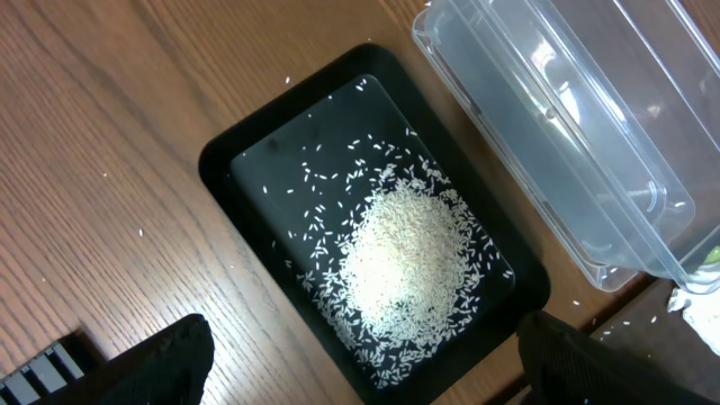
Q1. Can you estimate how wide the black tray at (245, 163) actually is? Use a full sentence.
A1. Side to side, the width of the black tray at (245, 163) is about 19.8 cm.

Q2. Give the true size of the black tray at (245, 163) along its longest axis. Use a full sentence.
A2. At full length, the black tray at (245, 163) measures close to 28.7 cm.

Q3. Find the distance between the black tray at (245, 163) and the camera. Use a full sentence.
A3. The camera's distance to the black tray at (245, 163) comes out to 31.9 cm.

